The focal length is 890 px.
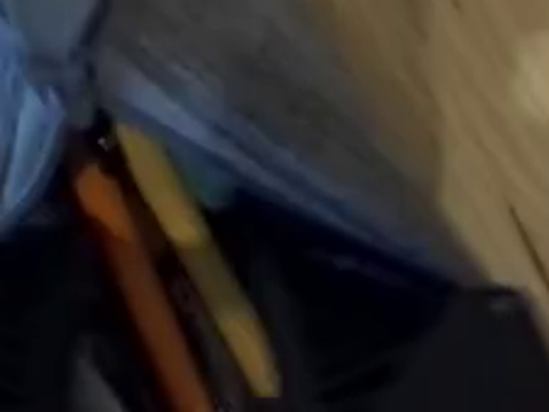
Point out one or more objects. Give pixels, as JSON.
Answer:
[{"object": "orange pen", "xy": [137, 296]}, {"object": "yellow pen", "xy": [206, 271]}]

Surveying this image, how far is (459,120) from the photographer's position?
0.24 m

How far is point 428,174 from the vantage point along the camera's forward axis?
0.24m

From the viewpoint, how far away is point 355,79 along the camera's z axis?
0.24m

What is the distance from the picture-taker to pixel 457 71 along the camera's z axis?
237 millimetres

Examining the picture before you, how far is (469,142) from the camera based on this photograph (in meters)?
0.24

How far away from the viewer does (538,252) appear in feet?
0.82

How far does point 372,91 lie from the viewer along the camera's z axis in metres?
0.24

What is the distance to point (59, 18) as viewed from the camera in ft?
0.56
